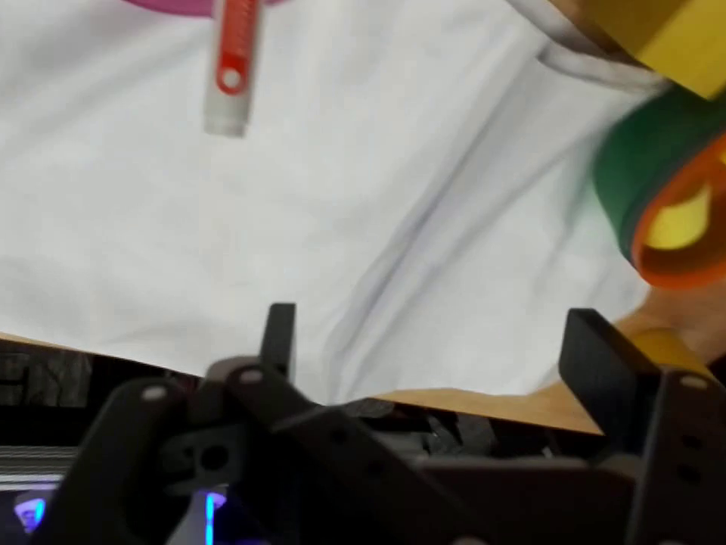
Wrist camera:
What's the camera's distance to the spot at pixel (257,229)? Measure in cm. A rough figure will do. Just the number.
31
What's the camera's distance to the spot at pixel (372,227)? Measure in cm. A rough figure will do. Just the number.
33
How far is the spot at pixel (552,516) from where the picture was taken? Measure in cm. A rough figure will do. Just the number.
9
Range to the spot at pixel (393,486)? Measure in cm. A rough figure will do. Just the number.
8
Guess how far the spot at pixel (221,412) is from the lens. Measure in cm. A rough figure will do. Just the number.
11
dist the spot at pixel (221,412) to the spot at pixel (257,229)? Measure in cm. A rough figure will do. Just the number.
21
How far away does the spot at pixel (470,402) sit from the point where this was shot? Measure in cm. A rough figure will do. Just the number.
52
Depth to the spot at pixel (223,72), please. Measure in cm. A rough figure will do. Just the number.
16
